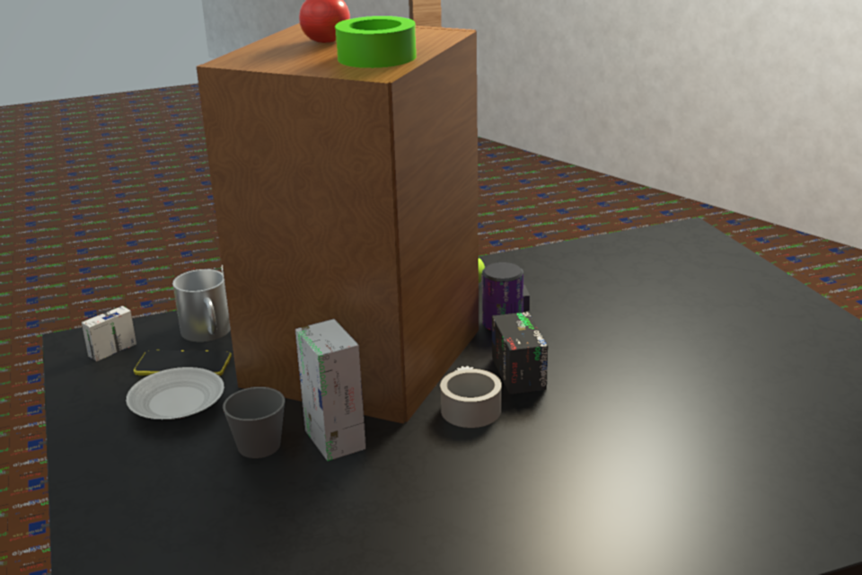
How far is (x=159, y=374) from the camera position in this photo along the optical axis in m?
1.722

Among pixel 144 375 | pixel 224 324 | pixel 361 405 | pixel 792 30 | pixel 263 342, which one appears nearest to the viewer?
pixel 361 405

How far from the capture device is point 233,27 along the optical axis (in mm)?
6349

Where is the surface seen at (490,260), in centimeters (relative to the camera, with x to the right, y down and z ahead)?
(12.4, -5.7, 213.6)

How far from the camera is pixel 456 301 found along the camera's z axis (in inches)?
68.27

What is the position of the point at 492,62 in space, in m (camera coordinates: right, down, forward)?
(0.289, -1.056, 4.831)

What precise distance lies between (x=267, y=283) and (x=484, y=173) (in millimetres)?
3076

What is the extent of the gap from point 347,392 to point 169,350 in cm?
47.3

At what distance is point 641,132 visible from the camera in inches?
170.43

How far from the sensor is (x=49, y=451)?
1.566m

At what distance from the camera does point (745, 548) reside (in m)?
1.328

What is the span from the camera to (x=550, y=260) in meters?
2.127

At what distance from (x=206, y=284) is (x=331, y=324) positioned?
472 mm

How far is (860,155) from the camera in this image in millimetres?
3656

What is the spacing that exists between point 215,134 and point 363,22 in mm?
270

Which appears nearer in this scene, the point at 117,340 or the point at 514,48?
the point at 117,340

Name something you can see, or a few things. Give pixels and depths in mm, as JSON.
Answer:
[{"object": "box", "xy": [331, 388], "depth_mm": 1475}, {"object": "cup", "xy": [256, 431], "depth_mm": 1503}]

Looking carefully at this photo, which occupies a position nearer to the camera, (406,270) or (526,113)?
(406,270)
